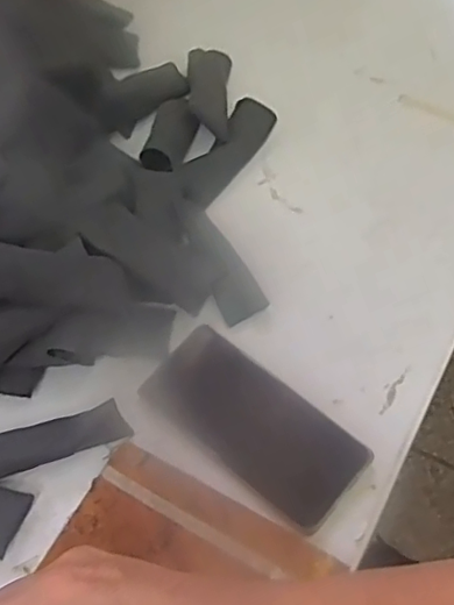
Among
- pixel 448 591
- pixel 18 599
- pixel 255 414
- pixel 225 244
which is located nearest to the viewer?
pixel 18 599

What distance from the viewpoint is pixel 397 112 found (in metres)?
0.614

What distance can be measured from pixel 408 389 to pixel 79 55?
395mm

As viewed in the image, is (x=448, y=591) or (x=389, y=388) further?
(x=389, y=388)

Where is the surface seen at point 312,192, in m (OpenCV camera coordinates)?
(0.074, -0.093, 0.573)

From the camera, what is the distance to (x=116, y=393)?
479 millimetres

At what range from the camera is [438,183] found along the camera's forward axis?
0.578 metres

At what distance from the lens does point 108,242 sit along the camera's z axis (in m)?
0.489

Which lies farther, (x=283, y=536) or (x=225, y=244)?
(x=225, y=244)

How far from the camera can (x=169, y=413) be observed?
0.478m

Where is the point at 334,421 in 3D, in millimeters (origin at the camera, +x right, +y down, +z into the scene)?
(79, 88, 466)

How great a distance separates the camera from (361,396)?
1.570 ft

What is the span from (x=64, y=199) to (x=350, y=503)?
299 millimetres

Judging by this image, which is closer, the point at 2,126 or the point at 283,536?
the point at 283,536

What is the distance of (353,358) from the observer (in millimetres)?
494

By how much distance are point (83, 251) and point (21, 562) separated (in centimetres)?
22.0

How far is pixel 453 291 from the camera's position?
20.30 inches

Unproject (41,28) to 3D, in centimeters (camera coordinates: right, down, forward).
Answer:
(-15.3, -22.3, 57.5)

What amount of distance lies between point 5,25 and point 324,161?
28.0cm

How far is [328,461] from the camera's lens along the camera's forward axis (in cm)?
44.3

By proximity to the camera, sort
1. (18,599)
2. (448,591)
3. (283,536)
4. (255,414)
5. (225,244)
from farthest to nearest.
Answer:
(225,244)
(255,414)
(283,536)
(448,591)
(18,599)

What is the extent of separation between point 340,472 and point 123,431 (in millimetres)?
158

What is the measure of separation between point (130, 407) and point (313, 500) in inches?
5.92
